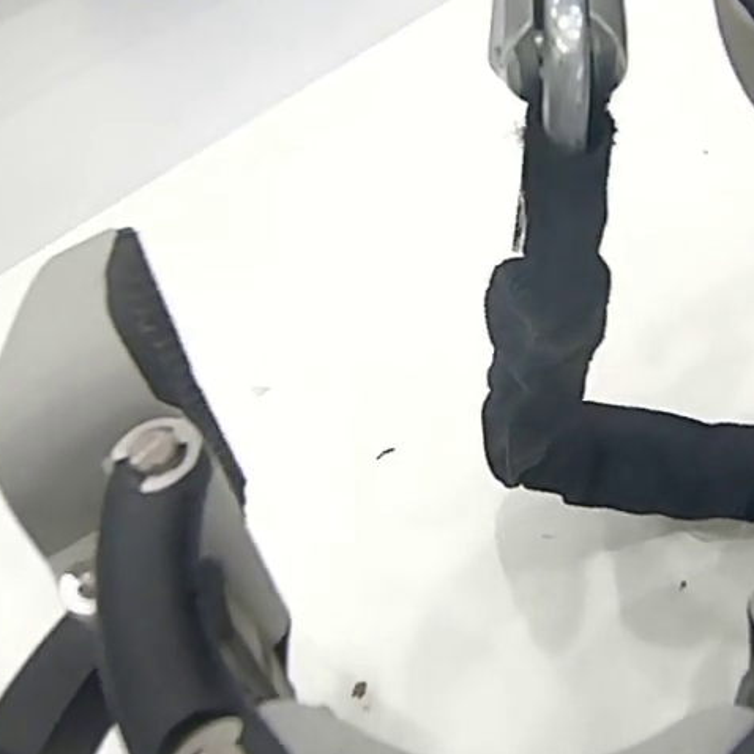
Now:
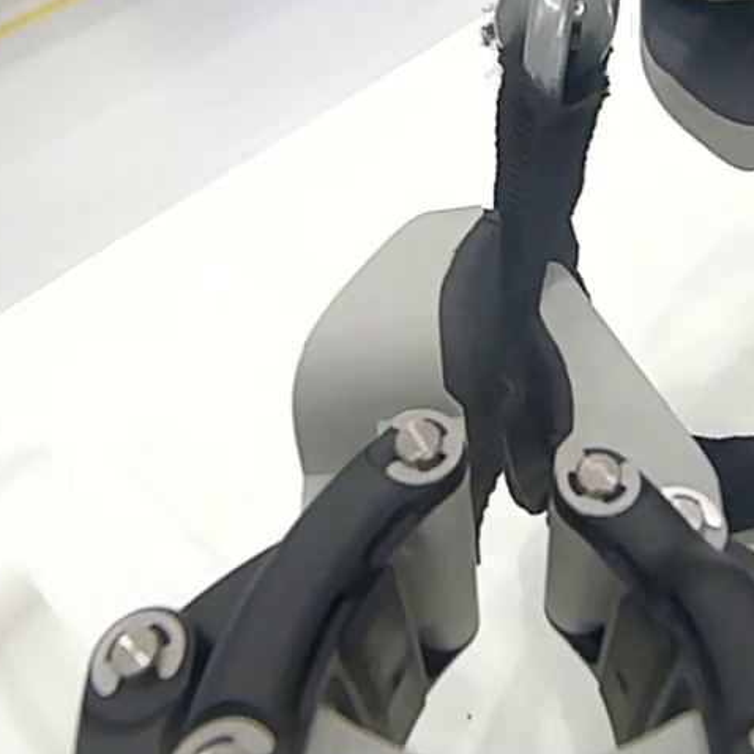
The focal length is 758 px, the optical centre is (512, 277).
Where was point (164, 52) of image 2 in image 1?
[106, 37]
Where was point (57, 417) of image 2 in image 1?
out of view
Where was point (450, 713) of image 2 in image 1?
out of view
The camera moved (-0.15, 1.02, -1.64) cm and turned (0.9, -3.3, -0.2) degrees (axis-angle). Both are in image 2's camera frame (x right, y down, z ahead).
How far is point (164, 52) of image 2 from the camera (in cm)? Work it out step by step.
In image 1: (106, 37)
Lens distortion: too large to triangulate
Estimated depth ≈ 214.2 cm
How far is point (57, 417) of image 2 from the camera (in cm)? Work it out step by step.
In image 1: out of view, so can't triangulate
Estimated depth ≈ 28.0 cm
